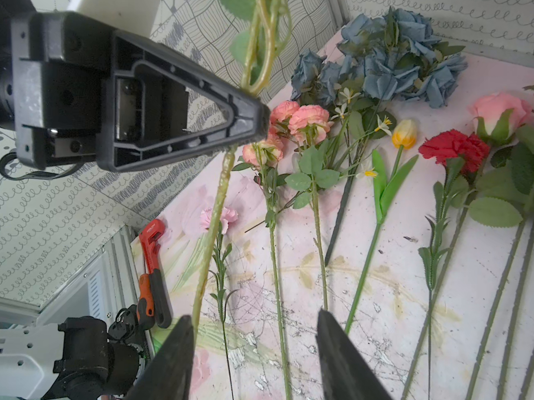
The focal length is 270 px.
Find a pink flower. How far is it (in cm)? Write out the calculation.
Pixel: (308, 125)
Opposite edges: (288, 127), (329, 123)
Size in the image = √((329 − 288)² + (127 − 123)²) = 41 px
True size ≈ 7.0 cm
Distance from the camera = focal length × true size ÷ size in the image = 270 × 7.0 ÷ 41 = 46.1 cm
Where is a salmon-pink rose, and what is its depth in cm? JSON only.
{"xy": [501, 111], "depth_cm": 33.5}
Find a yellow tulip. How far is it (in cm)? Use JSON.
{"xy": [406, 132], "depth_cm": 40.3}
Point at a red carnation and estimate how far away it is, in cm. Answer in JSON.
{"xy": [452, 144], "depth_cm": 33.5}
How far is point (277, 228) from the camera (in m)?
0.47
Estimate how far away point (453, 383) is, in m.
0.28
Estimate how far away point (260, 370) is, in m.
0.37
